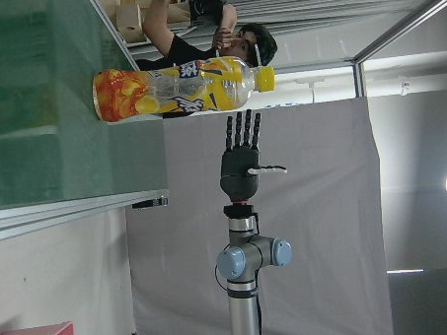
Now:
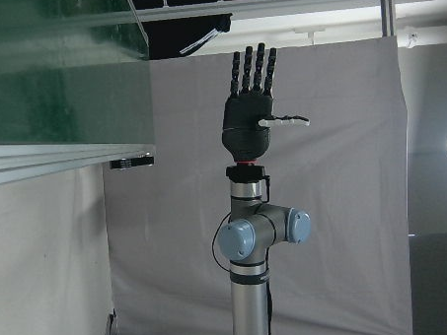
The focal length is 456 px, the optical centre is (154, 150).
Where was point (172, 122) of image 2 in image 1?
[182, 169]
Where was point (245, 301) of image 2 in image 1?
[239, 312]
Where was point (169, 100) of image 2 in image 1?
[179, 151]
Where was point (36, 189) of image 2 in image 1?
[79, 224]
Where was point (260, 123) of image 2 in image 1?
[249, 171]
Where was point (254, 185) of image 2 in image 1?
[246, 220]
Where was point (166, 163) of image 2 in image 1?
[177, 203]
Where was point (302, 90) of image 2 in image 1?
[290, 141]
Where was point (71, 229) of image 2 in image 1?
[102, 256]
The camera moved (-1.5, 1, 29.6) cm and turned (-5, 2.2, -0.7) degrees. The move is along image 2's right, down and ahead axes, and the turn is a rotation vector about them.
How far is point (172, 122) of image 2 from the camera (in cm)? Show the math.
In image 1: (182, 169)
Lens distortion: small
With the camera's turn undone = (182, 169) rotated by (5, -2.2, 0.7) degrees = (164, 129)
Disparity in x = 164 − 172 = -8 px, too small to triangulate
Depth by eye ≈ 140.2 cm
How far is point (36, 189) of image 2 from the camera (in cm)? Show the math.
In image 1: (79, 224)
Lens distortion: small
With the camera's turn undone = (79, 224) rotated by (5, -2.2, 0.7) degrees = (61, 183)
Disparity in x = 61 − 36 = 25 px
Pixels from centre = 61 − 154 = -93 px
Depth = (focal length × move right − pixels from centre × move ahead) ÷ disparity = (456 × (-1.5) − (-93) × 29.6) ÷ 25 = (-684 − (-2752.8)) ÷ 25 = 2068.8 ÷ 25 = 82.8 cm
